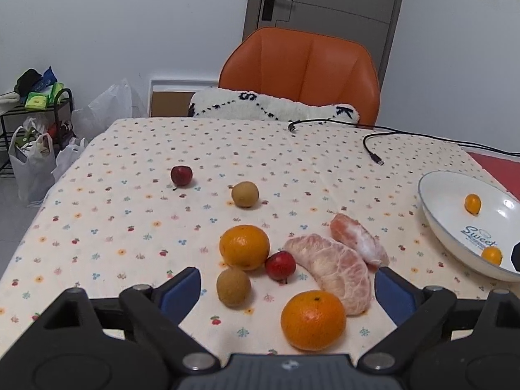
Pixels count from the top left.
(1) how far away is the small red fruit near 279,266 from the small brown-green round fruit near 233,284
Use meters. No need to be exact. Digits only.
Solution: 0.04
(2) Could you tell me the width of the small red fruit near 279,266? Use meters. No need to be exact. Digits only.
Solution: 0.02
